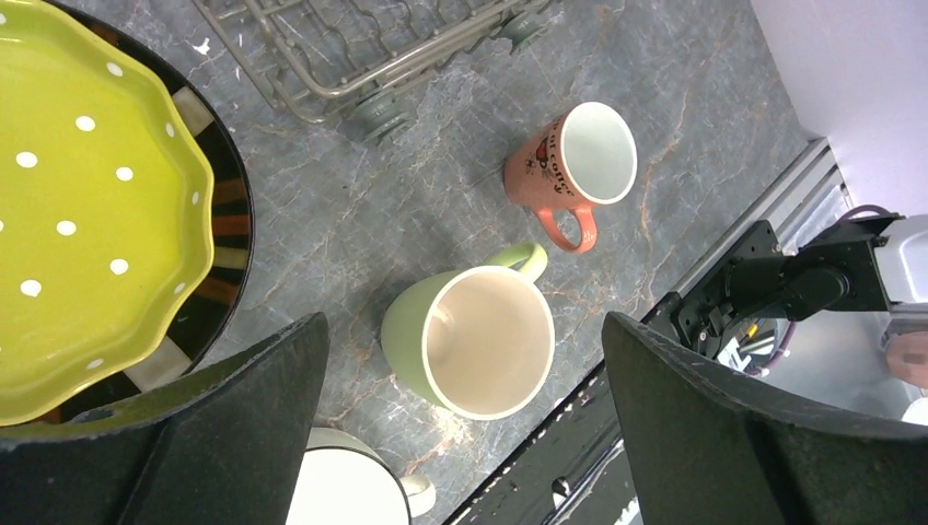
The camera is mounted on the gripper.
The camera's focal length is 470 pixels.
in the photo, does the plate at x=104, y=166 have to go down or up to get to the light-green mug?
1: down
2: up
1
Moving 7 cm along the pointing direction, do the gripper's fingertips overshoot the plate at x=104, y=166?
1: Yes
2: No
2
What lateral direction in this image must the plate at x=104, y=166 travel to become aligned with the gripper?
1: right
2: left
1
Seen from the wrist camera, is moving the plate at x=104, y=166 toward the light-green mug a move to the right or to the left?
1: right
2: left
1
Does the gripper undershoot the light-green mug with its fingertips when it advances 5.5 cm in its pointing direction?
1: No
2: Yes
2
